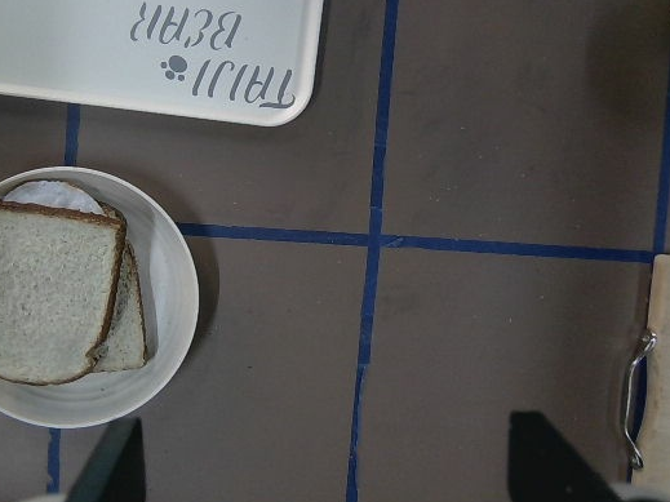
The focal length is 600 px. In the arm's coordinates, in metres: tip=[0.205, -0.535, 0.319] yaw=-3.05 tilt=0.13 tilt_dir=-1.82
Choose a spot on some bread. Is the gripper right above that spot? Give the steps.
Bread: pixel (44, 263)
Where the gripper would land: (277, 288)
Gap right in the picture ≈ -0.170 m
Gap up in the picture ≈ 0.028 m
Picture right, in the arm's axes = (cos(yaw), sin(yaw)) = (cos(-3.05), sin(-3.05)) = (-0.996, -0.091)
Picture up, in the arm's axes = (-sin(yaw), cos(yaw)) = (0.091, -0.996)
Move = gap right × picture right + gap up × picture up = -0.170 × (-0.996, -0.091) + 0.028 × (0.091, -0.996) = (0.172, -0.012) m
Target = tip + move = (0.205, -0.535) + (0.172, -0.012) = (0.377, -0.547) m
Length of the move = √(0.172² + (-0.012)²) = 0.172 m
Lined up (within 0.02 m)? 0.172 ≥ 0.02, so no
